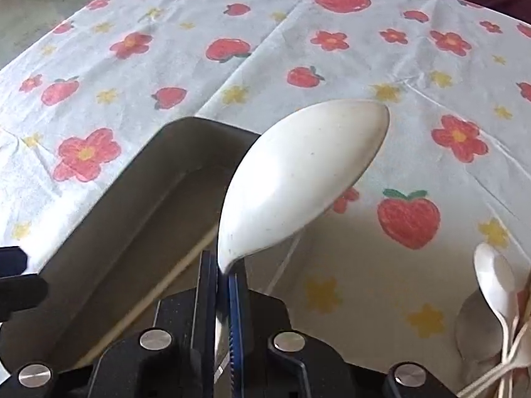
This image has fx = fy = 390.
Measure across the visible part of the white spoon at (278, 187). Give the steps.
Actual size ≈ 6.3 cm
Edge pixels: (218, 246), (368, 100)
Size in pixels = sqrt((368 - 218)^2 + (246 - 100)^2) = 209 px
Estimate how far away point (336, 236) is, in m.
0.258
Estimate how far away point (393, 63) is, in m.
0.375
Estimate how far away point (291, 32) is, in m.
0.433
